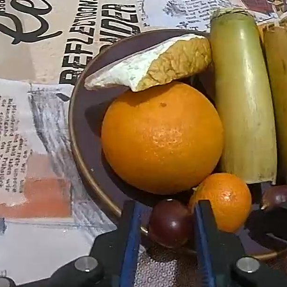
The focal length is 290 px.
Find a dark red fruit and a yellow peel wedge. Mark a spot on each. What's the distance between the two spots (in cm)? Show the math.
Dark red fruit: at (170, 222), depth ≈ 12.2 cm
Yellow peel wedge: at (154, 64), depth ≈ 13.6 cm
Offset in the image plane ≈ 7.2 cm
Depth offset = 13.6 − 12.2 = 1.4 cm
Total distance = √(offset in the image plane² + depth offset²) = √(7.2² + 1.4²) = 7.3 cm
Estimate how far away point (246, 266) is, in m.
0.076
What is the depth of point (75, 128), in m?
0.159
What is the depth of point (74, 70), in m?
0.200
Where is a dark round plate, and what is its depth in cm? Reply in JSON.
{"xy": [86, 158], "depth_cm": 15.0}
